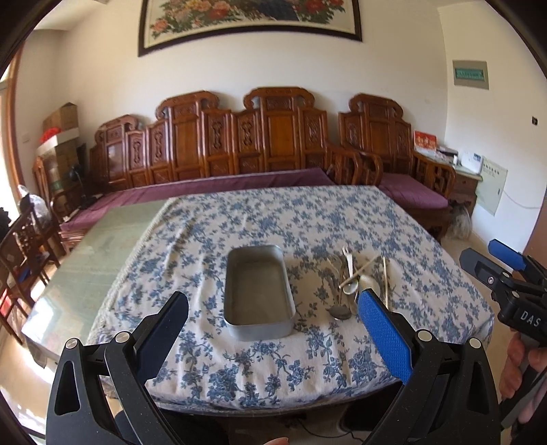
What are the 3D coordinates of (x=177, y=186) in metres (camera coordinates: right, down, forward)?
(-0.677, -0.331, 1.363)

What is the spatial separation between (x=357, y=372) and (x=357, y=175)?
0.942m

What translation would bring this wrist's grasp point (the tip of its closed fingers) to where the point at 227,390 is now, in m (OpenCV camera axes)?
(-0.071, 0.211, 0.126)

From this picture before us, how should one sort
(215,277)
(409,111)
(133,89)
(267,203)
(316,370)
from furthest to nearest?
1. (409,111)
2. (133,89)
3. (267,203)
4. (215,277)
5. (316,370)

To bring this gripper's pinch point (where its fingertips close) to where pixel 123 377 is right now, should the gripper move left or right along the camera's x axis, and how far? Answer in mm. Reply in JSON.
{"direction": "left", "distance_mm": 49}

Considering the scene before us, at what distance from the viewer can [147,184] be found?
146.4cm

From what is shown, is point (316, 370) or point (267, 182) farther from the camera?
point (267, 182)

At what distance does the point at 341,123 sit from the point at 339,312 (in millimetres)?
1480

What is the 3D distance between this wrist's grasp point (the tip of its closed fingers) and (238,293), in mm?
325

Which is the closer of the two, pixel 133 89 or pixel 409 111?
pixel 133 89

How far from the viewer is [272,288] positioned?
0.443m

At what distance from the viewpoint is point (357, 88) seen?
129.2 cm

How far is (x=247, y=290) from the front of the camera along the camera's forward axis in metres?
0.441

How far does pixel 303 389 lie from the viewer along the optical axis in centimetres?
25.7

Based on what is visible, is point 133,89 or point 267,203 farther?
point 133,89

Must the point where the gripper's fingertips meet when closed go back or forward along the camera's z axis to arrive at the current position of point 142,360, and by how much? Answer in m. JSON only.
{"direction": "back", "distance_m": 0.070}

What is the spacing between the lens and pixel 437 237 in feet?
3.923

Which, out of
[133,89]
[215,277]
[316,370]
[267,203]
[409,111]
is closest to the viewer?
[316,370]

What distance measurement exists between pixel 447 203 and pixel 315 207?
1.035 m

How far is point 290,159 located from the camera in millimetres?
1476

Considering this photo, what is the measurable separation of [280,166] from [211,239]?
104.9cm

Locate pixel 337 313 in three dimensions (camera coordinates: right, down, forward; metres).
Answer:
(0.122, 0.153, 0.368)

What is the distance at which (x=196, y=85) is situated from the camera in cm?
123.0

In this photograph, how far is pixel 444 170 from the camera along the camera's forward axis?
110.0 cm

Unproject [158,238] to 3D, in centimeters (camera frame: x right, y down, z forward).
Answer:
(-37.7, 1.8, 61.7)

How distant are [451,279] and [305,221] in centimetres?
49.3

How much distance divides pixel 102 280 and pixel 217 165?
1.201 meters
